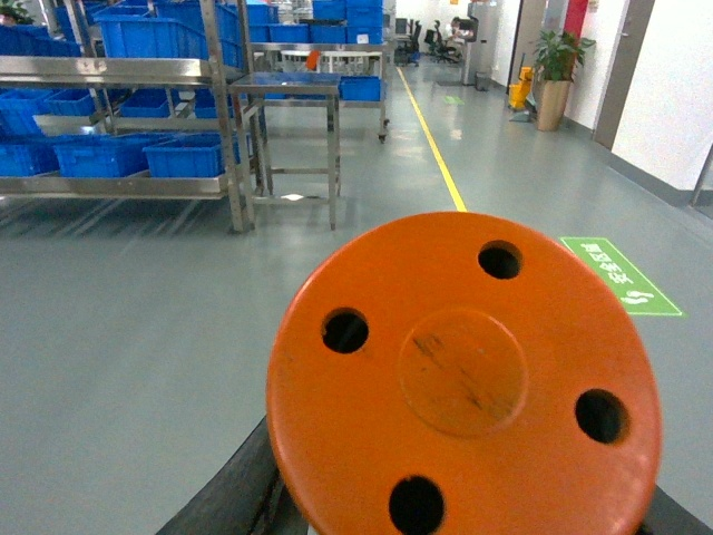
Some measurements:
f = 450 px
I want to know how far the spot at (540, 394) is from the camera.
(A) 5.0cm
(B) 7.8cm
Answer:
B
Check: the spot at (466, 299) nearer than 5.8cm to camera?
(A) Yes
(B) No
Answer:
B
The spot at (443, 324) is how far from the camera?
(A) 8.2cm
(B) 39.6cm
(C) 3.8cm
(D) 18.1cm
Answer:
A
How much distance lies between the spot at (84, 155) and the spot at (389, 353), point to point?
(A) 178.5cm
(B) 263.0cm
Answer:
B
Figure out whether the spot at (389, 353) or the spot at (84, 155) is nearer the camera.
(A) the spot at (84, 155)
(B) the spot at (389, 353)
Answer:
B
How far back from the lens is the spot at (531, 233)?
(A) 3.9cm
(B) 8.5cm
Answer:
B
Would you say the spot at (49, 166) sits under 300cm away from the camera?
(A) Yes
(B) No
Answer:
A
